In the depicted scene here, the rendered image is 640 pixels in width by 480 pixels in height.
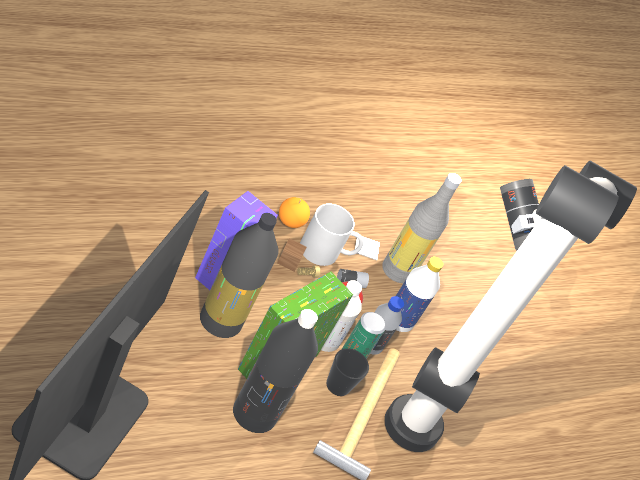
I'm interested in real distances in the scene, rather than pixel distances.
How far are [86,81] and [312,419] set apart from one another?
948mm

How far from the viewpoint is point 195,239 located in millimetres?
2508

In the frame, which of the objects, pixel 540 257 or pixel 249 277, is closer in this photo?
pixel 540 257

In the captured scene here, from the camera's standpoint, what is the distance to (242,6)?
10.083 feet

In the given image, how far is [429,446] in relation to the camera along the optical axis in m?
2.339

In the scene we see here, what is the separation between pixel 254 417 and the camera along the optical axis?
2.214m

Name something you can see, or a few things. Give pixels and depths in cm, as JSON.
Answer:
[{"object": "bottle", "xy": [420, 232], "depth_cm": 251.4}, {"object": "cup", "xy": [346, 371], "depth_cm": 239.0}]

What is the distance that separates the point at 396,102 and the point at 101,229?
0.928m

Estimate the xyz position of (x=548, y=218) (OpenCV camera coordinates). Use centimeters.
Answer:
(35.7, -3.4, 188.4)

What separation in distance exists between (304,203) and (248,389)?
54.5 centimetres

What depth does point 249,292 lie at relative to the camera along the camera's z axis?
2.266m

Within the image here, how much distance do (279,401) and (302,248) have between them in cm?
45.5

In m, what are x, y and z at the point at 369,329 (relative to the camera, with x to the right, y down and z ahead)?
(0.096, 0.173, 2.330)

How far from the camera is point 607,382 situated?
2.649 meters

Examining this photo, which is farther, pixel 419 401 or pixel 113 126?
pixel 113 126

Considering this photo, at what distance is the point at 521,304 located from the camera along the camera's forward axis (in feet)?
6.676

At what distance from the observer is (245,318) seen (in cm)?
234.9

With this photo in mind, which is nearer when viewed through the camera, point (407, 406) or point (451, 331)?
point (407, 406)
